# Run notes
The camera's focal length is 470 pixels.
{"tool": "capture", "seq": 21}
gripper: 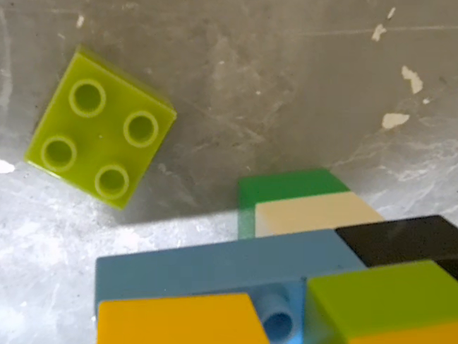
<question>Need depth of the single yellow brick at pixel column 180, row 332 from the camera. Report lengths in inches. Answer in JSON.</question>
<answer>{"estimate_in": 3.5}</answer>
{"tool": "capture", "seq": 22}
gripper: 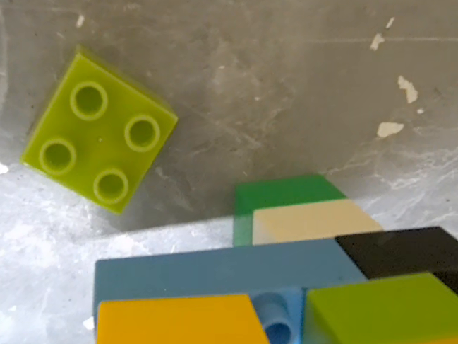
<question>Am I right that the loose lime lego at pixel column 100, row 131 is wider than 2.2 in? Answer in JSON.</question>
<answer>{"estimate": false}</answer>
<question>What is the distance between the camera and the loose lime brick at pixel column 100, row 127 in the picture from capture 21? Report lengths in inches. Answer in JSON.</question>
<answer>{"estimate_in": 5.1}</answer>
